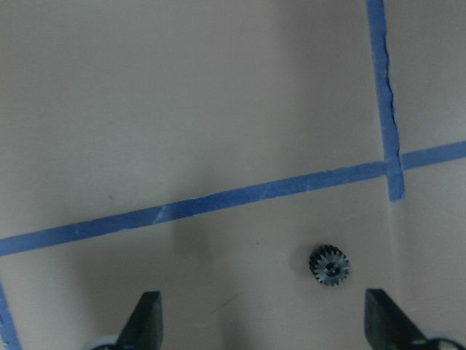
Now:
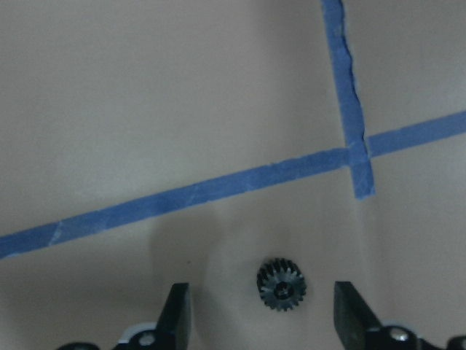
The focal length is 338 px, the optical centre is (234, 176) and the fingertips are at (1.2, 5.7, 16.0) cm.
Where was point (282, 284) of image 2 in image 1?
[331, 264]
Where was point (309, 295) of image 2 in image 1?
[351, 275]
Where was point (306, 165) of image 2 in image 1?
[353, 173]
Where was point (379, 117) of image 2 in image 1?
[411, 140]
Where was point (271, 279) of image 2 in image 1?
[323, 260]
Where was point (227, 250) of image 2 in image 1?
[287, 236]
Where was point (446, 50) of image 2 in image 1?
[464, 92]
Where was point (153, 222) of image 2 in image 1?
[234, 210]
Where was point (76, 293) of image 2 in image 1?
[169, 263]
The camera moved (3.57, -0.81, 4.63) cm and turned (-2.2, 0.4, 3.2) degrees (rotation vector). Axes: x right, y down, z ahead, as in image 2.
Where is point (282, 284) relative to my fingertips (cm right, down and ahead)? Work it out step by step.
Match in image 1: (331, 264)
Lens distortion: small
Without the rotation = (331, 264) rotated by (2.2, -0.4, -3.2) degrees = (332, 245)
Parallax in x = 332 - 282 = 50 px
Pixels from centre = 332 - 234 = 98 px
Depth = (focal length * move right - pixels from centre * move ahead) / parallax = (338 * 3.57 - 98 * 4.63) / 50 = (1206.66 - 453.74) / 50 = 752.92 / 50 = 15.1 cm
Right of the camera = (x - centre x) * depth / focal length = (282 - 234) * 15.1 / 338 = 2.1 cm
Down from the camera = (y - centre y) * depth / focal length = (284 - 176) * 15.1 / 338 = 4.8 cm
Offset = (right, down, depth) - fingertips = (2.1, 4.8, 15.1) - (1.2, 5.7, 16.0) = (0.9, -0.9, -0.9) cm
Between the fingers? maybe
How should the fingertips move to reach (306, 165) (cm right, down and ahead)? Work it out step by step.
Match in image 1: (353, 173)
Lens distortion: small
Without the rotation = (353, 173) rotated by (2.2, -0.4, -3.2) degrees = (350, 153)
Parallax in x = 350 - 306 = 44 px
Pixels from centre = 350 - 234 = 116 px
Depth = (focal length * move right - pixels from centre * move ahead) / parallax = (338 * 3.57 - 116 * 4.63) / 44 = (1206.66 - 537.08) / 44 = 669.58 / 44 = 15.2 cm
Right of the camera = (x - centre x) * depth / focal length = (306 - 234) * 15.2 / 338 = 3.2 cm
Down from the camera = (y - centre y) * depth / focal length = (165 - 176) * 15.2 / 338 = -0.5 cm
Offset = (right, down, depth) - fingertips = (3.2, -0.5, 15.2) - (1.2, 5.7, 16.0) = (2.0, -6.2, -0.8) cm
Between the fingers? no
